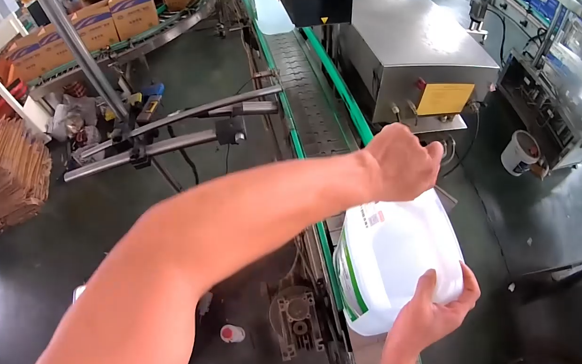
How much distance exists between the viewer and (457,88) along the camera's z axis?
81.3 centimetres

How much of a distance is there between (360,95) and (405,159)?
710 millimetres

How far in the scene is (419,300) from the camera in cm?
29.5

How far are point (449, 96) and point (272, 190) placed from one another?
881 mm

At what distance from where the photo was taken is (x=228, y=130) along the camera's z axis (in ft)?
2.568

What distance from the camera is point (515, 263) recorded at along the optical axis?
1553 millimetres

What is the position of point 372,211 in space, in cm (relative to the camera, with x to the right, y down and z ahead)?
(12.0, 4.1, 41.2)

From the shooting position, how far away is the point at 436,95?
824 millimetres

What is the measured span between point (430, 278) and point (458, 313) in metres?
0.061

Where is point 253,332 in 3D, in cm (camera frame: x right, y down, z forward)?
(-19.7, 80.8, 140.0)

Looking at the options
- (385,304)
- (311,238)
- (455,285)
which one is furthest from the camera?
(311,238)

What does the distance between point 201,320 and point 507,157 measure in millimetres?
2533

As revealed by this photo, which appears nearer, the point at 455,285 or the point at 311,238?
the point at 455,285

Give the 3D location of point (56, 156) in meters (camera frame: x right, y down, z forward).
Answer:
(-2.315, -0.340, 2.175)

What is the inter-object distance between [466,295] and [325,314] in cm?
40.6

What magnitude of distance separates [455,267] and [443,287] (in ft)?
0.098

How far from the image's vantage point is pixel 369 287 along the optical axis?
0.389 m

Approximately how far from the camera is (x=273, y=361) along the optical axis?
1.287 meters

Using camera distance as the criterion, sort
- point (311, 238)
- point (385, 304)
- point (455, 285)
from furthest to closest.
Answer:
point (311, 238)
point (385, 304)
point (455, 285)

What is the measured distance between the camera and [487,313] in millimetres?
1230

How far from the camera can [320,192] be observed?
25.5 cm
